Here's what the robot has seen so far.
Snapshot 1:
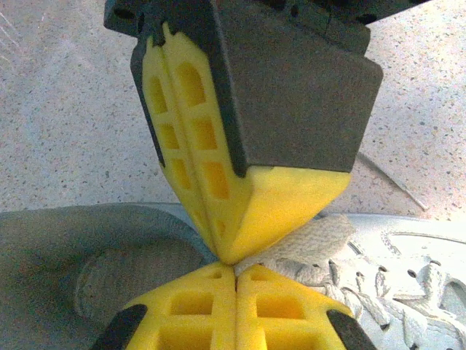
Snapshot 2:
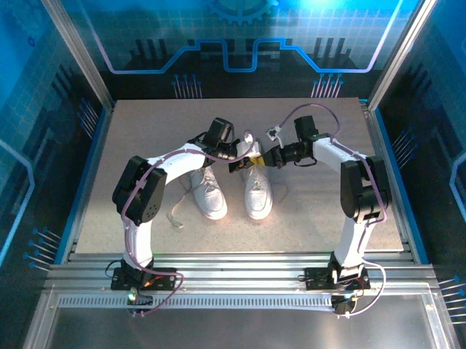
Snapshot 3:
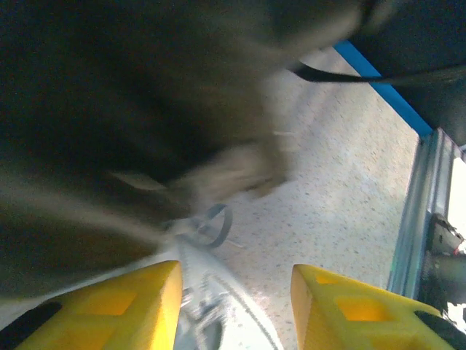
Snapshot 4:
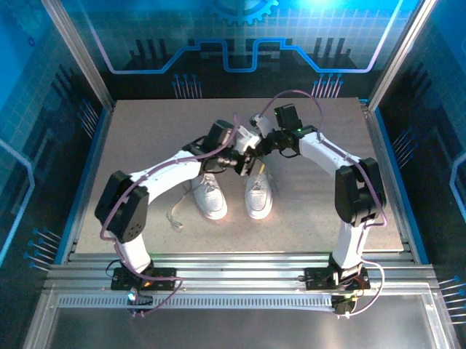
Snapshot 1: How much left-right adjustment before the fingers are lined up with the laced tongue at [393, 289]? Right by 63 millimetres
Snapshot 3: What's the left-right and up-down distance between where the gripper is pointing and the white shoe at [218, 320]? Left by 11 millimetres / down by 88 millimetres
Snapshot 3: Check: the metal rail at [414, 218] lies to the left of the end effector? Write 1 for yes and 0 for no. 0
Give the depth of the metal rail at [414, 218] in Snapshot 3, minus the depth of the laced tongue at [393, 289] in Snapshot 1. 315 millimetres
